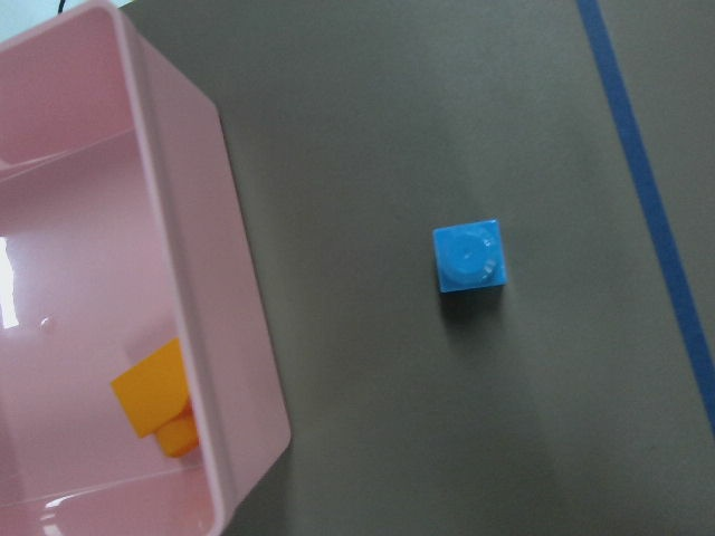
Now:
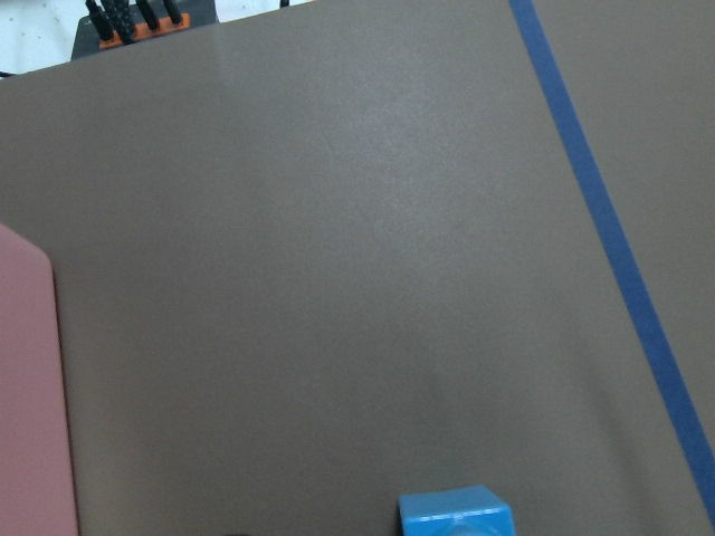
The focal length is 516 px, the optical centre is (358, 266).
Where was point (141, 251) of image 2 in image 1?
[269, 97]
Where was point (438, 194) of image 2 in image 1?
[470, 33]
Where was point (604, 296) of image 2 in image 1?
[593, 97]
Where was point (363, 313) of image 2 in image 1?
[417, 125]
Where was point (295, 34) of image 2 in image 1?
out of view
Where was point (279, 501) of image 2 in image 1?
[367, 245]
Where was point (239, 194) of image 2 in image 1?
[329, 50]
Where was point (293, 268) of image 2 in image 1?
[368, 98]
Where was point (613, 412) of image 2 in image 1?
[592, 179]
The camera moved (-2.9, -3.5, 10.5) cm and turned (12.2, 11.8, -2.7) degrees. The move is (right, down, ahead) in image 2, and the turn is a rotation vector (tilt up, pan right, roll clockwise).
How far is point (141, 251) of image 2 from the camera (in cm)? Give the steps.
Match in image 1: (269, 97)
Lens distortion: small
Corrected for the turn = (269, 97) rotated by (-12.2, -11.8, 2.7) degrees = (166, 200)
Parallax in y = 200 - 251 = -51 px
Pixels from centre = 200 - 266 = -66 px
Depth = (focal length * move down - pixels from centre * move ahead) / parallax = (516 * (-3.5) - (-66) * 10.5) / (-51) = (-1806 - (-693)) / (-51) = -1113 / (-51) = 21.8 cm
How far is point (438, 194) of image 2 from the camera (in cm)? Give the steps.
Match in image 1: (470, 33)
Lens distortion: small
Corrected for the turn = (470, 33) rotated by (-12.2, -11.8, 2.7) degrees = (365, 162)
Parallax in x = 365 - 438 = -73 px
Pixels from centre = 365 - 358 = 7 px
Depth = (focal length * move right - pixels from centre * move ahead) / parallax = (516 * (-2.9) - 7 * 10.5) / (-73) = (-1496.4 - 73.5) / (-73) = -1569.9 / (-73) = 21.5 cm
